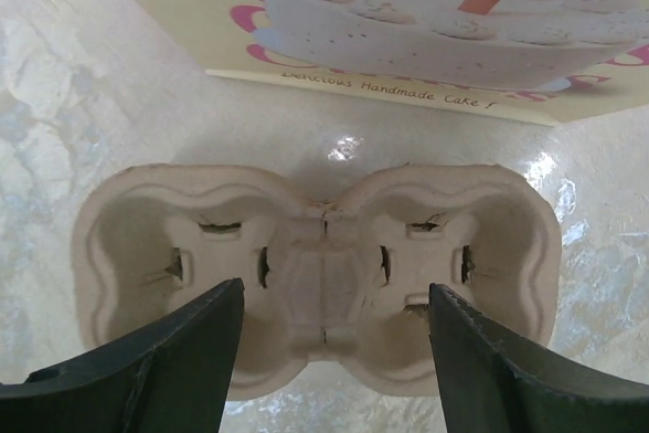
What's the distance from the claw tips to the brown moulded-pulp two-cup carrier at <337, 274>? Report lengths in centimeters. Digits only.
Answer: 4.1
